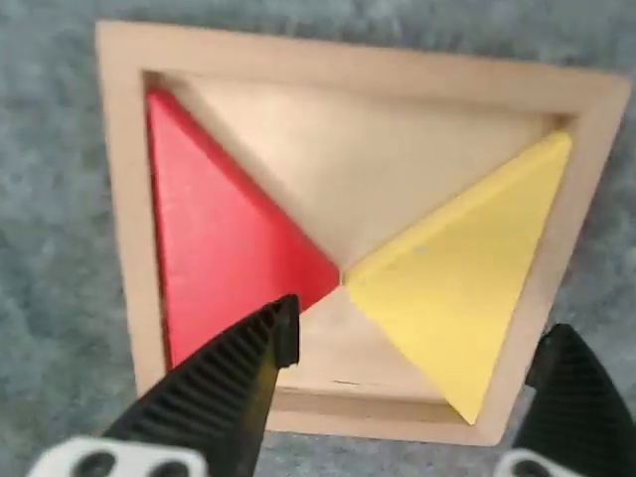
Operator: which is deeper the spot at pixel (201, 125) or the spot at pixel (371, 418)
Robot: spot at pixel (371, 418)
Operator: How far is the spot at pixel (335, 433) from where the picture was taken? Measure in millimeters.
Robot: 167
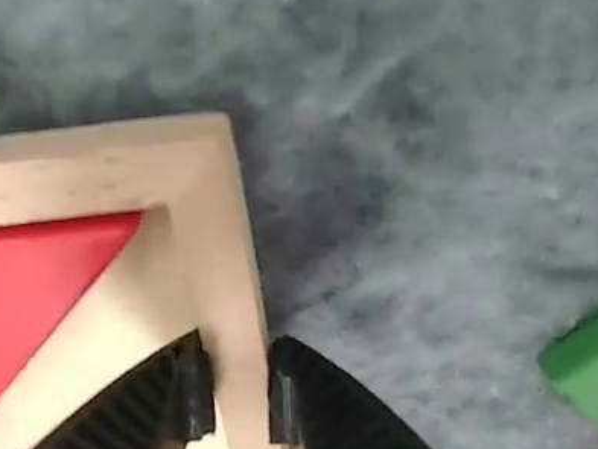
Operator: which is deeper the spot at pixel (25, 410) or the spot at pixel (540, 15)
Robot: spot at pixel (25, 410)
Operator: How far is the spot at pixel (502, 26) from where the picture was taken? Measure in millimeters.
Robot: 115
